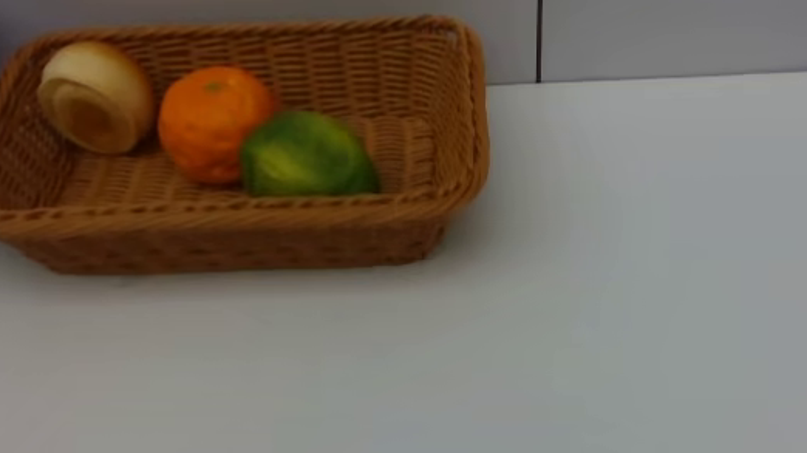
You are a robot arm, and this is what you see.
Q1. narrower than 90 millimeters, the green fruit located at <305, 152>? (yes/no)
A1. yes

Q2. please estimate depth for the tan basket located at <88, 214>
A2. 487 millimeters

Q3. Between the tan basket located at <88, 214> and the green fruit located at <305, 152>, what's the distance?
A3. 116 millimeters

